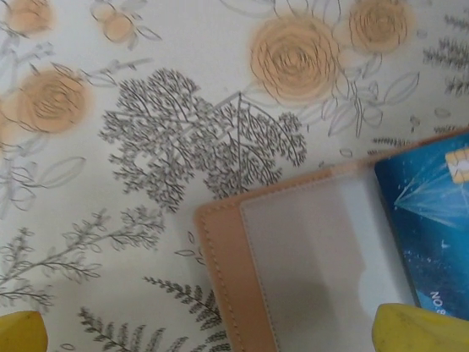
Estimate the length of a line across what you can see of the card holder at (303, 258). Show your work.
True span ~ 7.8 cm
Edges: (225, 319), (405, 276)
Span in the image = sqrt((405 - 225)**2 + (319 - 276)**2) = 185 px
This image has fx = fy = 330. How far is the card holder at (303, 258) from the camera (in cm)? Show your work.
Distance = focal length * true span / span in the image = 330 * 7.8 / 185 = 13.9 cm
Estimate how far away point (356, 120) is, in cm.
14.3
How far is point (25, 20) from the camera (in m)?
0.14
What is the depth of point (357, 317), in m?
0.14
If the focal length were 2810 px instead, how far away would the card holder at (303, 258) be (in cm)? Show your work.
Distance = focal length * true span / span in the image = 2810 * 7.8 / 185 = 118.5 cm
